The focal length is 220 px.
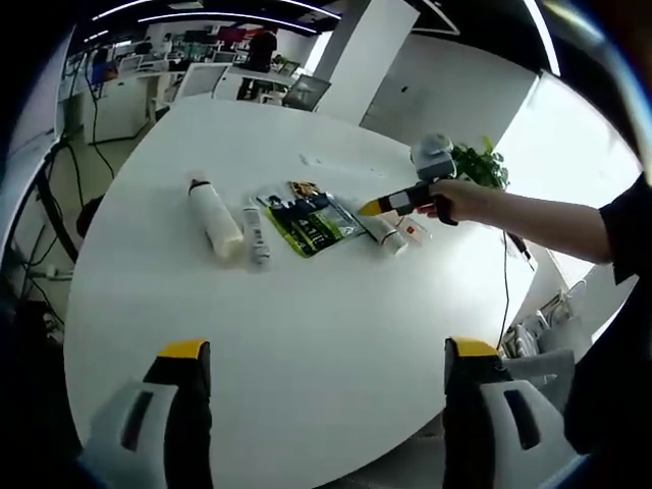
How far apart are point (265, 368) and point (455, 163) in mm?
1149

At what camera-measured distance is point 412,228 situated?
45.3 cm

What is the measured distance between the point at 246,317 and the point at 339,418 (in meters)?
0.154

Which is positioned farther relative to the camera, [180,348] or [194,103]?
[194,103]

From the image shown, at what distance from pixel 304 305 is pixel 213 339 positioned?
11.8cm

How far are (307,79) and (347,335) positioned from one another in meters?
2.370

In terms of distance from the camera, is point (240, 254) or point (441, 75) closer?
point (240, 254)

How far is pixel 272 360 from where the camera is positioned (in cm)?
19.8

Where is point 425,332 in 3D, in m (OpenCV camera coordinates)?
(0.150, 0.139, 0.296)

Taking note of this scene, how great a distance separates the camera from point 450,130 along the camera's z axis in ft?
7.281

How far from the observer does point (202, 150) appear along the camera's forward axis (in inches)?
15.69

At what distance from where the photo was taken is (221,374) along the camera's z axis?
0.165 metres

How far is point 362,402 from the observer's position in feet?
0.638

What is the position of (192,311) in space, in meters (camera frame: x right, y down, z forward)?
(-0.153, 0.074, 0.194)

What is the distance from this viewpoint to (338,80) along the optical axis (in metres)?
2.188

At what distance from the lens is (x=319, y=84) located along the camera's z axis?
1.714m

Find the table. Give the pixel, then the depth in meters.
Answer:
(306, 306), 0.258 meters

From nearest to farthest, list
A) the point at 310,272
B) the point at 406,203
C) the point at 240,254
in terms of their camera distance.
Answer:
1. the point at 240,254
2. the point at 310,272
3. the point at 406,203
